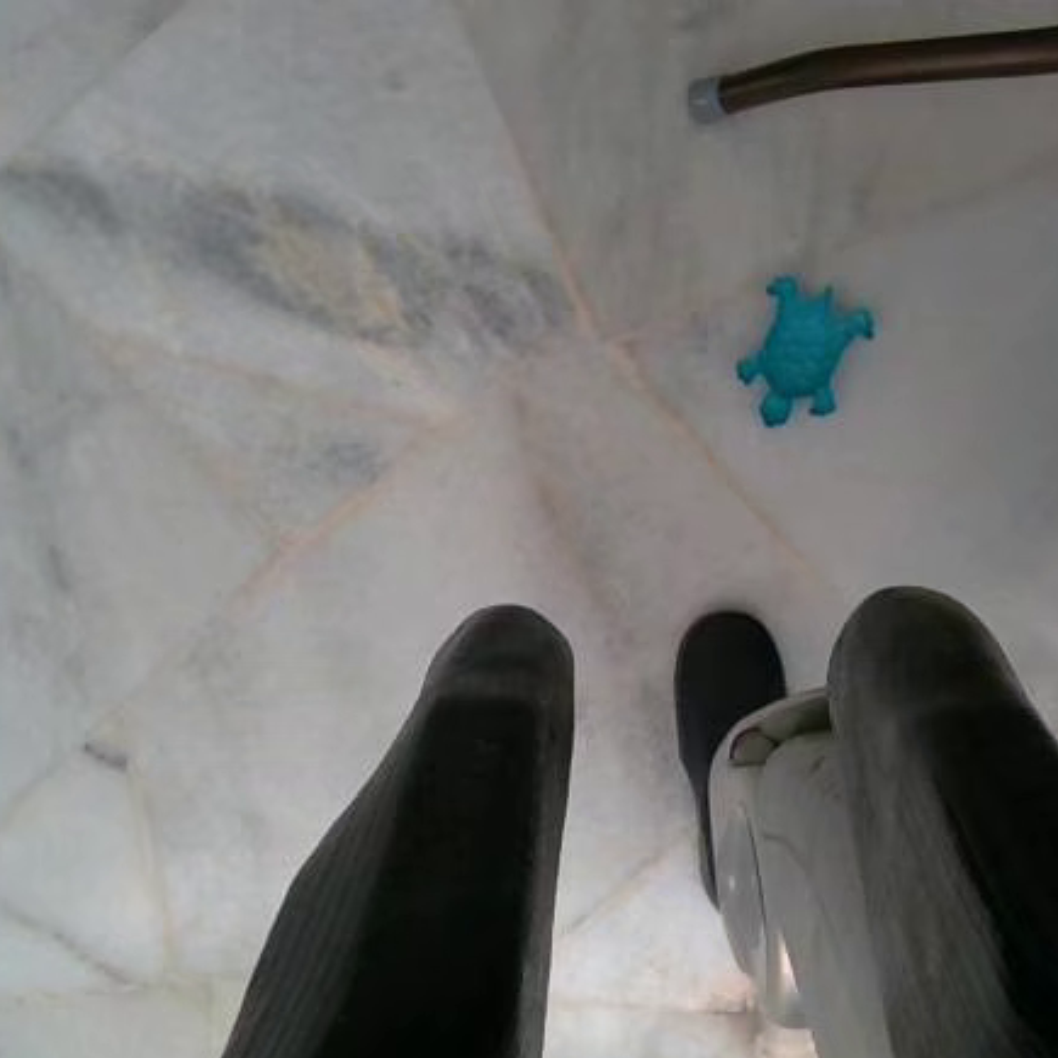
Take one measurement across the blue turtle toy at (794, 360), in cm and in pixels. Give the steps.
True span ≈ 9.1 cm
Opposite edges: (762, 421), (832, 290)
Span in the image = sqrt((832 - 762)^2 + (421 - 290)^2) = 149 px
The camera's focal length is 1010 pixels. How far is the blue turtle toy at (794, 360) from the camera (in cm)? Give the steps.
Depth = focal length * true span / span in the image = 1010 * 9.1 / 149 = 61.7 cm
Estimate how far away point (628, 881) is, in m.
0.640
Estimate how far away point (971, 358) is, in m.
0.620
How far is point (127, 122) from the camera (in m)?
0.649
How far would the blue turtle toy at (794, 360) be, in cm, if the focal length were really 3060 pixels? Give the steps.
Depth = focal length * true span / span in the image = 3060 * 9.1 / 149 = 186.9 cm
